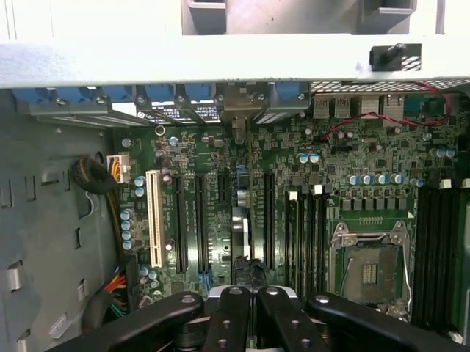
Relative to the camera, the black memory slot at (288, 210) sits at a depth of 26.3 cm.
